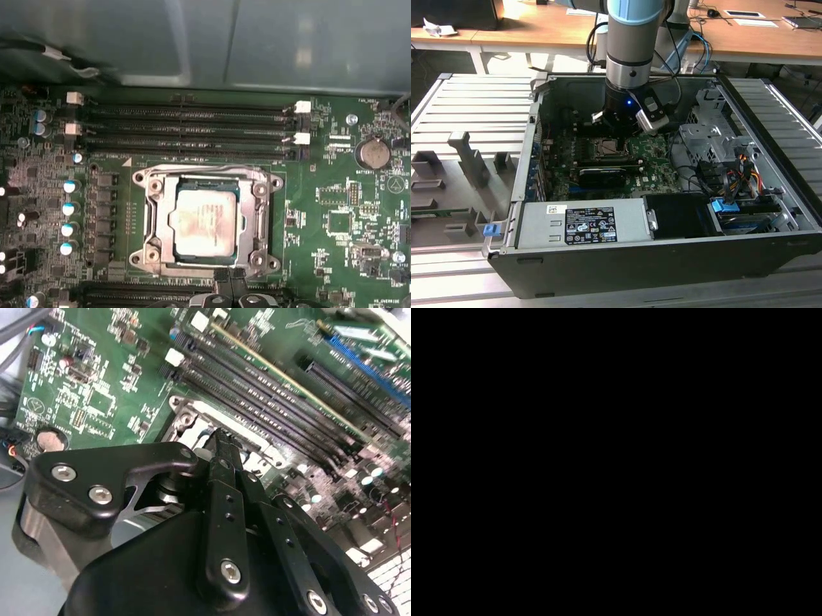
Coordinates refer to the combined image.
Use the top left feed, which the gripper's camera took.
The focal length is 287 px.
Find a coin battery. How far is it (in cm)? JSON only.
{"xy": [374, 151], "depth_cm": 19.3}
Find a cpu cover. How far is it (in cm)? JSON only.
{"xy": [249, 221], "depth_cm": 19.0}
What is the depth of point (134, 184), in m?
0.197
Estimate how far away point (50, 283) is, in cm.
19.4
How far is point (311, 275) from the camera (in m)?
0.196
